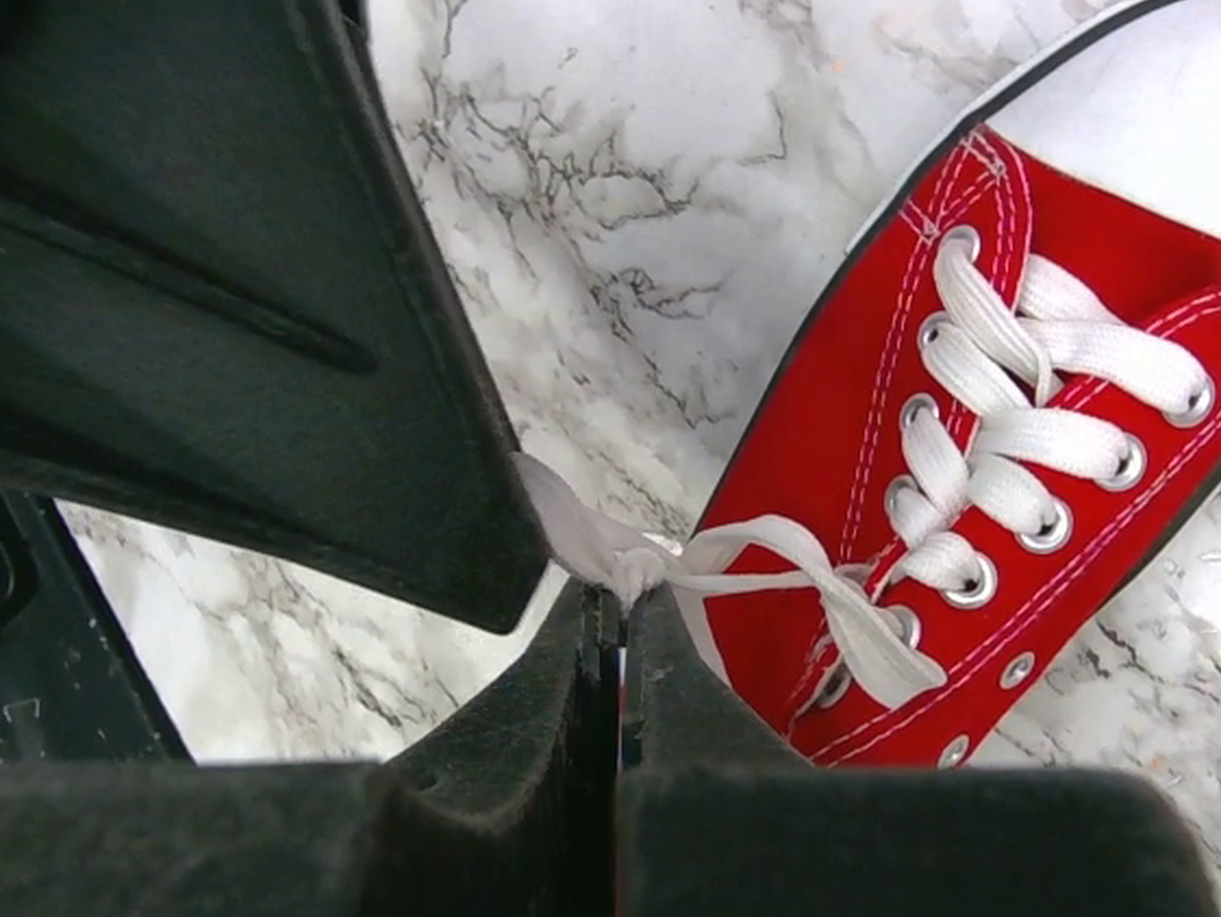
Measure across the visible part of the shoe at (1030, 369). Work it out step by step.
Real size ≈ 8.4 cm
Edge pixels: (894, 196), (1165, 542)
Size in the image = √((1165 - 894)² + (542 - 196)²) = 439 px
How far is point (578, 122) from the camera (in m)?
0.253
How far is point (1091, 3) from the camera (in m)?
0.208
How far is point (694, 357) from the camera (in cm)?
23.8
